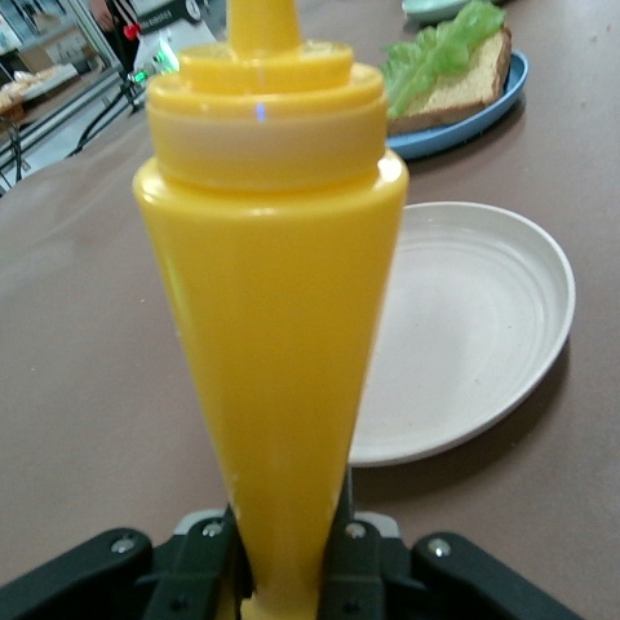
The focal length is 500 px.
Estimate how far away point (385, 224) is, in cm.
7.1
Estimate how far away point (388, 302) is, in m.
0.316
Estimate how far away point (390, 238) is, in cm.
7.3
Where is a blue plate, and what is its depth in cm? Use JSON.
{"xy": [413, 145], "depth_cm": 42.4}
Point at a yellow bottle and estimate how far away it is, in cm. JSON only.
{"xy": [270, 190], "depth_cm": 6.5}
